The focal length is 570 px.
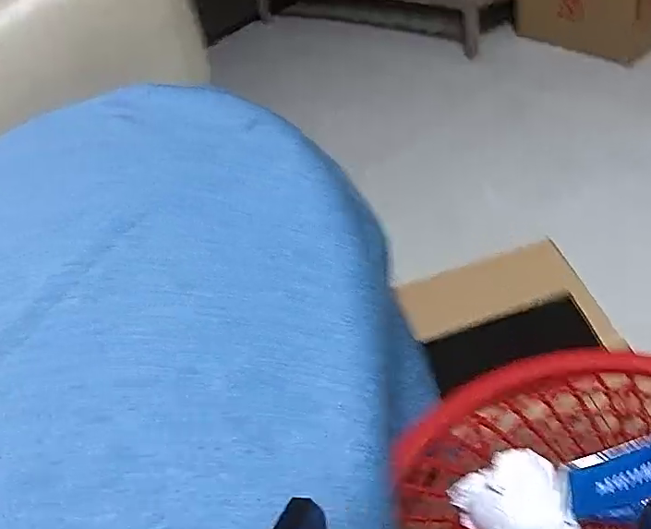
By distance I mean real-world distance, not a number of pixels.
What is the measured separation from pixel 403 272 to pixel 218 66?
5.217 feet

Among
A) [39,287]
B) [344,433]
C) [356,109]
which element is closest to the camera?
[344,433]

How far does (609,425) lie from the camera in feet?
0.897

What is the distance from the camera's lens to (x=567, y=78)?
158.4 cm

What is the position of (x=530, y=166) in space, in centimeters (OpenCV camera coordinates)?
(48.0, -24.7, 129.1)

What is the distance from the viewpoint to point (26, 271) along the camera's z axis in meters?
0.373

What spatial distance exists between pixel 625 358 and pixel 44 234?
40.6 centimetres

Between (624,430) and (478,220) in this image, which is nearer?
(624,430)

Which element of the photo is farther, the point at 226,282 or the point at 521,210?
the point at 521,210

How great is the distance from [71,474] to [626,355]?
0.279 metres

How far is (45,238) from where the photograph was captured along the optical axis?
398 millimetres

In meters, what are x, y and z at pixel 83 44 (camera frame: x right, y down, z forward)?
(-0.371, -0.328, 0.742)

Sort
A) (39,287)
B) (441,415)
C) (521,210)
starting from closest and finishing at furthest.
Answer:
(441,415) → (39,287) → (521,210)

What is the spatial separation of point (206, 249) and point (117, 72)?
24.28 inches

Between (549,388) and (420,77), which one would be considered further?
(420,77)

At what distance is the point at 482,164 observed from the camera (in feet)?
4.378

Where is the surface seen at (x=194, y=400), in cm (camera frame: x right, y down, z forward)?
(-6.1, 5.8, 24.6)

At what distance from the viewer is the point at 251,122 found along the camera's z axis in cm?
42.2

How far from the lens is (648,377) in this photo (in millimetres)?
247

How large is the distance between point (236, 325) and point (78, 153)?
12.76 inches

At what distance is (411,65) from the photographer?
1838 millimetres

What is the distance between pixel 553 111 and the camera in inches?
57.34

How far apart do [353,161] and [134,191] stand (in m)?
1.125
